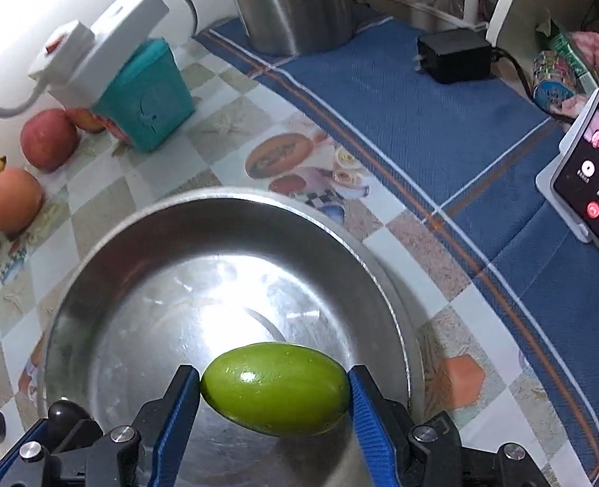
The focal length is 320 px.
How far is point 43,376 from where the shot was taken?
0.15m

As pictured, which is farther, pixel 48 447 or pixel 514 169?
pixel 514 169

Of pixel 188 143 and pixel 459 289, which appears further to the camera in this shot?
pixel 188 143

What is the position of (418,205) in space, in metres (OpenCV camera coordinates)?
(0.079, -0.027, 0.204)

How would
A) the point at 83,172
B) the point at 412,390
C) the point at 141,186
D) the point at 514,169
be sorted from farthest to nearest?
the point at 83,172 > the point at 141,186 > the point at 514,169 > the point at 412,390

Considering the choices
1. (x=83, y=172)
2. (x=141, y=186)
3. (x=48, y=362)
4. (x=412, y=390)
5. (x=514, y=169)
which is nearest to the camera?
(x=412, y=390)

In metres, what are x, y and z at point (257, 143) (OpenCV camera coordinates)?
(-0.032, -0.081, 0.250)

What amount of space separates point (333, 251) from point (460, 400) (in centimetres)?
10.9

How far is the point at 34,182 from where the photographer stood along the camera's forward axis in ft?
0.86

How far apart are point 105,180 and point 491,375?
1.134 ft

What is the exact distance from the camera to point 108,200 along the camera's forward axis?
9.94 inches

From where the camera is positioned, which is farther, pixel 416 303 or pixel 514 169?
pixel 514 169

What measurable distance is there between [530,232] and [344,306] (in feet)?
0.48

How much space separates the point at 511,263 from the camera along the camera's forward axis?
17.7cm

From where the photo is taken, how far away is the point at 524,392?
5.53 inches

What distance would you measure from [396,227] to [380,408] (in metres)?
0.13

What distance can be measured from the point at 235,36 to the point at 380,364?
40.8cm

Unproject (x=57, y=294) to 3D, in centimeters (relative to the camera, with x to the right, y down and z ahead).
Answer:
(-20.7, 3.7, 21.8)

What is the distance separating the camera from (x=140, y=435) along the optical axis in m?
0.06

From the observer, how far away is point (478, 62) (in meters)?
0.24

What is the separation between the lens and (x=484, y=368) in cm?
15.2

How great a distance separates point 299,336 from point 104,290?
139 mm

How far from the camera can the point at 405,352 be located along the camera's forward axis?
13.4cm
